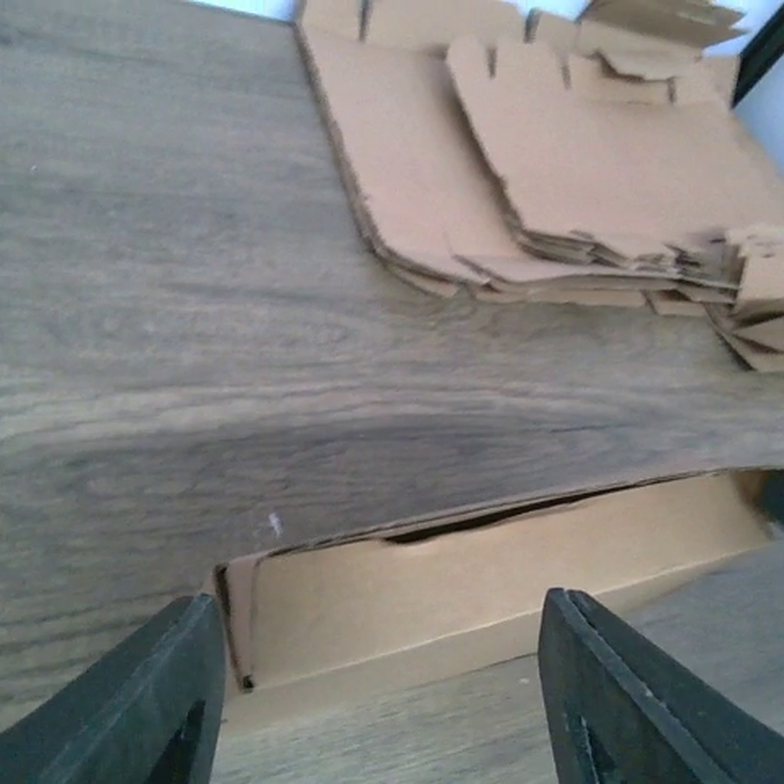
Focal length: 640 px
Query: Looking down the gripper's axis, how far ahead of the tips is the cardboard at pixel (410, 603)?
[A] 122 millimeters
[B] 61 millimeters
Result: [B]
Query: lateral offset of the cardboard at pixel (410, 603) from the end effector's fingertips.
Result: Right 8 millimeters
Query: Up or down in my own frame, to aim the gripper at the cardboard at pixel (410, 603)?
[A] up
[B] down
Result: [B]
